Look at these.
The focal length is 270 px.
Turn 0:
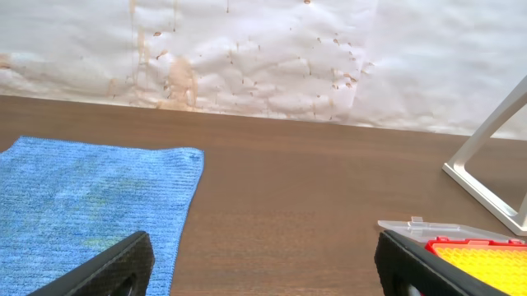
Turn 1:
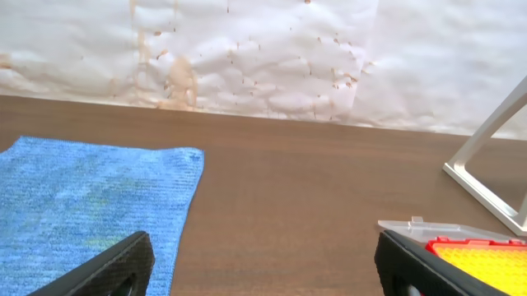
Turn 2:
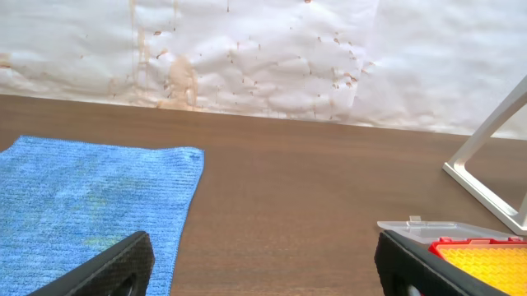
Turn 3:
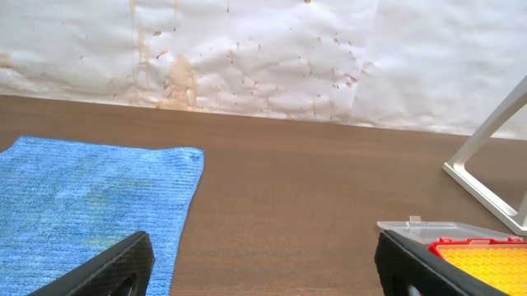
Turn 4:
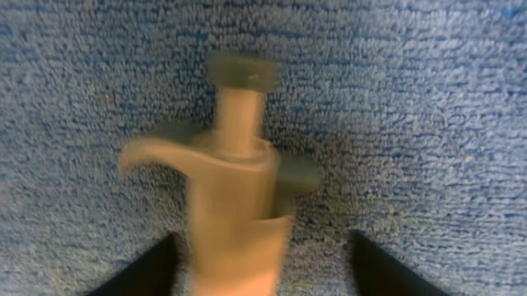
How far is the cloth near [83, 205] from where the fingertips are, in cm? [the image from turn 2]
31 cm
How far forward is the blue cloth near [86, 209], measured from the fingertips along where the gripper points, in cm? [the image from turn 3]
17 cm
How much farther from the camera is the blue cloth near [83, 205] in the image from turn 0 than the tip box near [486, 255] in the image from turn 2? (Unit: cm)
5 cm
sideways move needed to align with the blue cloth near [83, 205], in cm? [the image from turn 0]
Left: 22 cm
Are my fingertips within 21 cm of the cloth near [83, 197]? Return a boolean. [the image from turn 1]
False
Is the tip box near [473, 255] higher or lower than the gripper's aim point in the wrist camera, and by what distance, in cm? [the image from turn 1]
Down: 14 cm
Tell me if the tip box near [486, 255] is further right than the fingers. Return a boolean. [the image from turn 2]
True
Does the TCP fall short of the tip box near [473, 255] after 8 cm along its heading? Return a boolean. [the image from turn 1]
True
